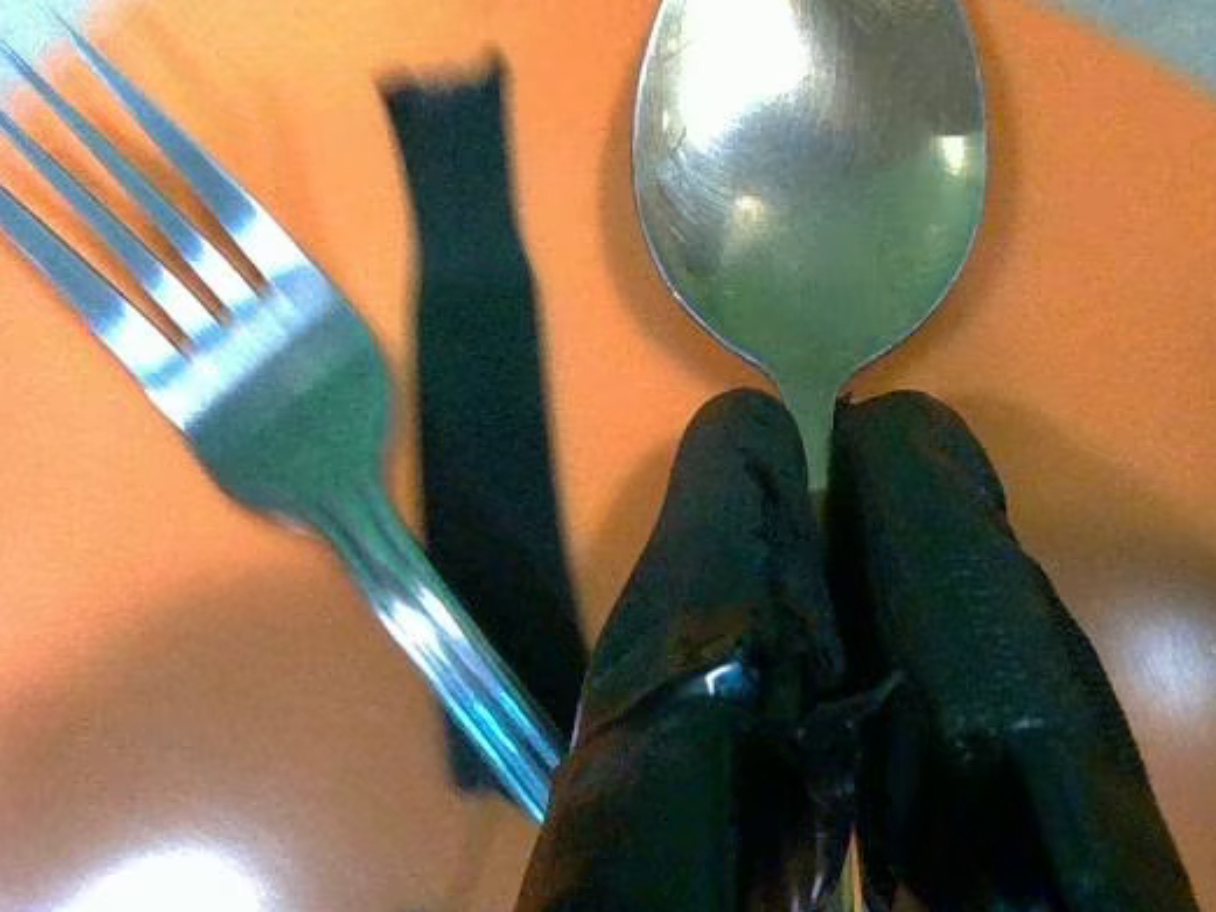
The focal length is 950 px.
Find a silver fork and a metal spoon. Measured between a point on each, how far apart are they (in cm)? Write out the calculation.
Silver fork: pixel (271, 379), depth ~ 10.9 cm
Metal spoon: pixel (813, 110), depth ~ 11.0 cm
Gap across the image ~ 7.0 cm
Depth gap = 11.0 - 10.9 = 0.1 cm
Straight-line distance = sqrt(gap across the image**2 + depth gap**2) = sqrt(7.0**2 + 0.1**2) = 7.0 cm
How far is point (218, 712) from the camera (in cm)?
10.1
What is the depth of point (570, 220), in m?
0.12
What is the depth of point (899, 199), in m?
0.11
